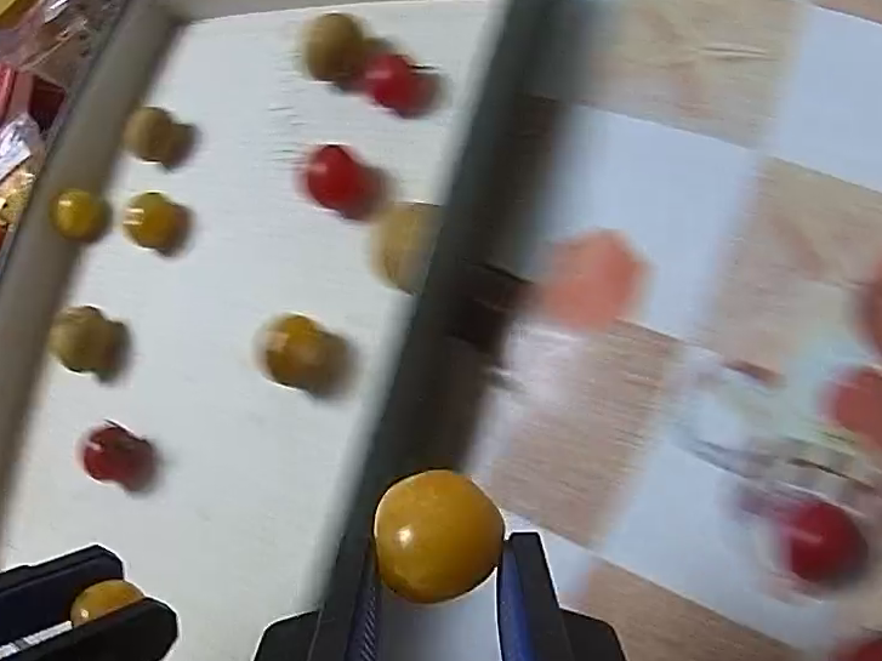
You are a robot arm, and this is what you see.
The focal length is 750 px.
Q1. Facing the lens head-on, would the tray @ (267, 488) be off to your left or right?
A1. right

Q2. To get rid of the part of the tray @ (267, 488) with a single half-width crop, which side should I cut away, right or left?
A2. left

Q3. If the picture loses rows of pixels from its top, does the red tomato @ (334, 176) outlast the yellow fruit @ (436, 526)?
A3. no

